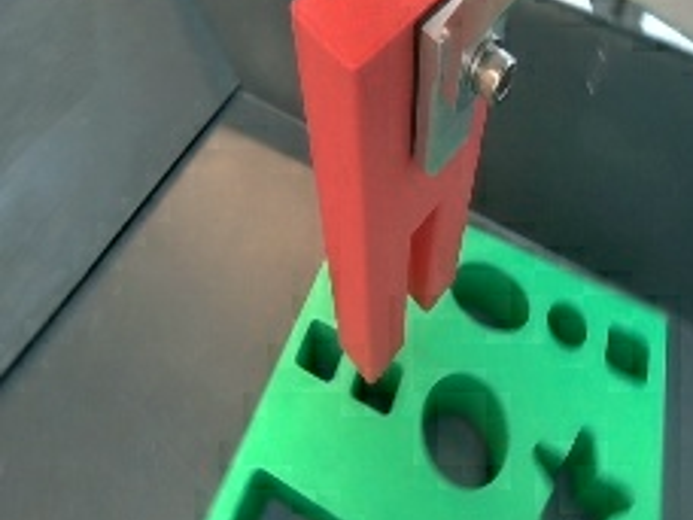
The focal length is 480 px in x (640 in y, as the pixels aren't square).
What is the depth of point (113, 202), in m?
0.40
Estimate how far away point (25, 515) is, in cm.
30.1
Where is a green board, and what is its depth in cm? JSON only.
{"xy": [518, 430], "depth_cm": 28.4}
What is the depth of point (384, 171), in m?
0.14
